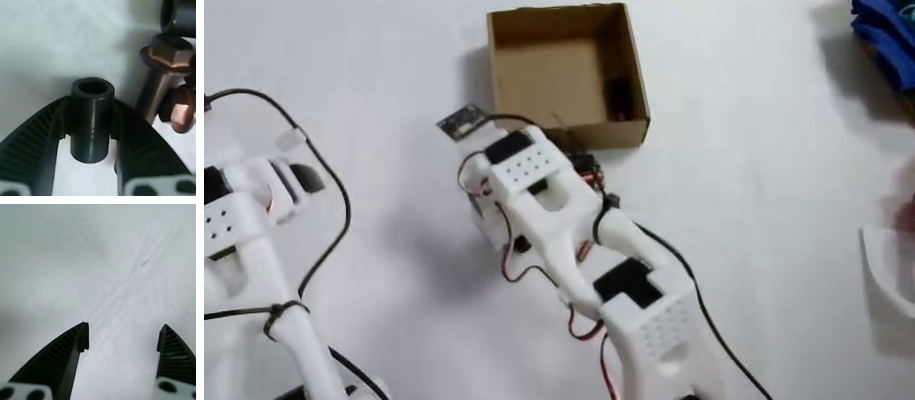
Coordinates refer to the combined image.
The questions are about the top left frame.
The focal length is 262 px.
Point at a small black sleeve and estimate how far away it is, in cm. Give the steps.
Position in the image: (92, 128)
Endpoints: (84, 162), (91, 77)
Size in pixels = √((91 - 84)² + (162 - 77)²) = 85 px
Real size ≈ 4.2 cm
Distance = focal length · real size / size in pixels = 262 · 4.2 / 85 = 12.9 cm
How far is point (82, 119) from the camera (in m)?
0.120
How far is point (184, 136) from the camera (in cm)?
14.1
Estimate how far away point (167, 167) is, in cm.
8.8
